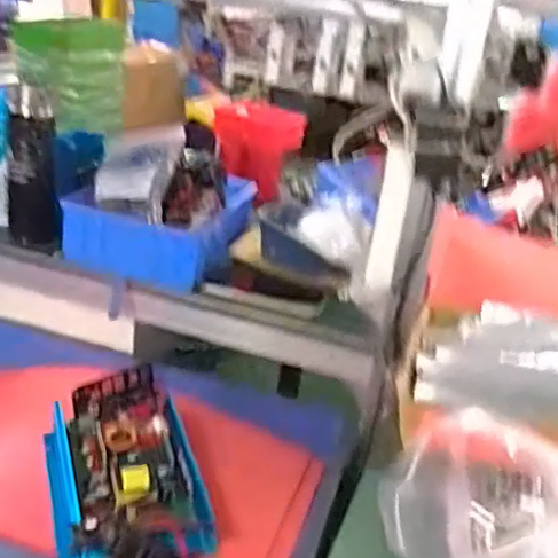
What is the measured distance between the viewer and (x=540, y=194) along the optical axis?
1.319m

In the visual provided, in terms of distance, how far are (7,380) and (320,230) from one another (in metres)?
0.517

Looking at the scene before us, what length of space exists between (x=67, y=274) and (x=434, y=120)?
55.9cm

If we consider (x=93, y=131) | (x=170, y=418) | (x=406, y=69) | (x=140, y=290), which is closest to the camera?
(x=406, y=69)

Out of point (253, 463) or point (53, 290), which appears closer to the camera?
point (253, 463)

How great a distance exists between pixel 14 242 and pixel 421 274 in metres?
0.617

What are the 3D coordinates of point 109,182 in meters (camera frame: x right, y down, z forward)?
(-0.240, -0.136, 1.024)

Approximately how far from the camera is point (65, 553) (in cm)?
71.5

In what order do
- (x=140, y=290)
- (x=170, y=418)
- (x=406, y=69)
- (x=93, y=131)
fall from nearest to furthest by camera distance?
(x=406, y=69)
(x=170, y=418)
(x=140, y=290)
(x=93, y=131)

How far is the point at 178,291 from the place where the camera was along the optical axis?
3.167ft

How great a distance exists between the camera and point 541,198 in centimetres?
132.3

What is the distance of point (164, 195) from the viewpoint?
3.326ft

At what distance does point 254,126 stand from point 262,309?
1.539ft

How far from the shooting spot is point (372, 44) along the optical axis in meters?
2.553

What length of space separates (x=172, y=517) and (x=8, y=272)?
1.579 feet

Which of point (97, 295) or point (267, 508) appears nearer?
point (267, 508)

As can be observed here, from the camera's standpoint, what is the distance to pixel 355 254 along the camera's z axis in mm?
1031

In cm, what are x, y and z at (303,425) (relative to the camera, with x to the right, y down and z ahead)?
(3.2, 19.8, 97.6)

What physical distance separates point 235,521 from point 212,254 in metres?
0.374

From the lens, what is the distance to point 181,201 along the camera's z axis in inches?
40.43

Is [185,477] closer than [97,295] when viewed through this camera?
Yes

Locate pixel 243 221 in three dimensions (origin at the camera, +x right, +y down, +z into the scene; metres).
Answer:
(-0.053, -0.085, 1.084)

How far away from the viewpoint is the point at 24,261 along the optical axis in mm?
1047
